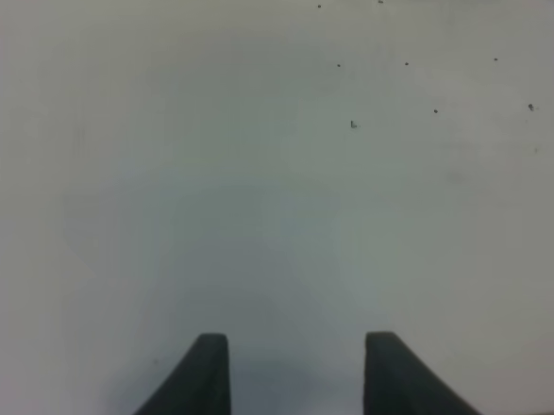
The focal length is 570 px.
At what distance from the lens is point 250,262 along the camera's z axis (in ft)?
1.21

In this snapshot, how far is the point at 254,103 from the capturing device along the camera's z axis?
0.44 meters

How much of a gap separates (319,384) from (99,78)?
283 mm

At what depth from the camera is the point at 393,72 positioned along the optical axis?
46.1 cm

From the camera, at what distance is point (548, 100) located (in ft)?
1.47

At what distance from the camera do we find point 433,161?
416mm

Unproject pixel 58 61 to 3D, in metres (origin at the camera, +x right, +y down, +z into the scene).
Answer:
(-0.172, -0.115, 0.455)

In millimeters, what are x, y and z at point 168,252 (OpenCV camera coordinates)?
(-70, 29, 370)

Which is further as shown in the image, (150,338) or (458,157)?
(458,157)

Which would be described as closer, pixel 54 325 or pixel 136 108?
pixel 54 325

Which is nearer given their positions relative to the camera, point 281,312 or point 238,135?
point 281,312

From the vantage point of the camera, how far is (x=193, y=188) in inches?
15.63

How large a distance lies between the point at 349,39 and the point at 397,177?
14.2 cm

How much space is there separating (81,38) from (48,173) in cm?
13.4

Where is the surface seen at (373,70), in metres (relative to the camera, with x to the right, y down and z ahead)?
(0.078, -0.111, 0.462)

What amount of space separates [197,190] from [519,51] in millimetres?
290

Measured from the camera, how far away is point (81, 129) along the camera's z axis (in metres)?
0.42

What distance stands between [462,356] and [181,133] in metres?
0.24

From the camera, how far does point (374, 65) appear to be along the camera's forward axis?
0.47 metres

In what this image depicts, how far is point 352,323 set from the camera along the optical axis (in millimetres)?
349

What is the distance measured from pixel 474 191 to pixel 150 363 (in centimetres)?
24.4
